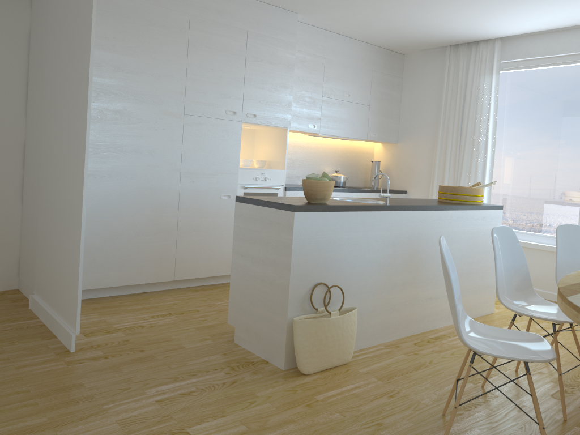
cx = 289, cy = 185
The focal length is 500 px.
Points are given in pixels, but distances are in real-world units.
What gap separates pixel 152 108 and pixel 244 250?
164 cm

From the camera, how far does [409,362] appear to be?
3.11m

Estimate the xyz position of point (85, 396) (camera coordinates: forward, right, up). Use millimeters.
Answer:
(2408, -984, -1011)

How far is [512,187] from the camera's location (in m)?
5.46

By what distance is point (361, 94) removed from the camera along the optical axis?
6.03 metres

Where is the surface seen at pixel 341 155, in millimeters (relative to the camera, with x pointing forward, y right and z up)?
(6446, 666, 391)

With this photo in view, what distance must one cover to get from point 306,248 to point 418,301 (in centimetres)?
123

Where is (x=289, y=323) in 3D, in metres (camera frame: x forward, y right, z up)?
(2.87, 0.00, -0.79)

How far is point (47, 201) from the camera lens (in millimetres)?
3466

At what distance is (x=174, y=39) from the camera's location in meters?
4.22

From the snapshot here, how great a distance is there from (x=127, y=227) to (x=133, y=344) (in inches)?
47.7

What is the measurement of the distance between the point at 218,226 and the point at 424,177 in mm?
2856

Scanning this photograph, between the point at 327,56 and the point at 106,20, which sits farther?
the point at 327,56

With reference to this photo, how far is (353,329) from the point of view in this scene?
9.96 ft

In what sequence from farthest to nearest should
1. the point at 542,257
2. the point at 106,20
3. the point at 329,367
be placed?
the point at 542,257 > the point at 106,20 > the point at 329,367

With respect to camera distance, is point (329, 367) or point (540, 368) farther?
point (540, 368)

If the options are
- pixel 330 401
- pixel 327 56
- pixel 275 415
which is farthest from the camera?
pixel 327 56

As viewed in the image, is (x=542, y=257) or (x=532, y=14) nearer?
(x=532, y=14)

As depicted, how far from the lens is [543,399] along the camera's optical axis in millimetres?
2717

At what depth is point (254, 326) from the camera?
309 centimetres

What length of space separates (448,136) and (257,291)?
12.1 ft

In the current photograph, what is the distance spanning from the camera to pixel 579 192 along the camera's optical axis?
16.2ft

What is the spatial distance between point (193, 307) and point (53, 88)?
1.91 meters
